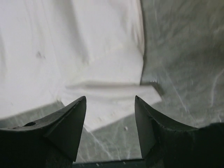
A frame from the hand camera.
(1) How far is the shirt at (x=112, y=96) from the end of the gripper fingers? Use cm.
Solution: Roughly 10.8 cm.
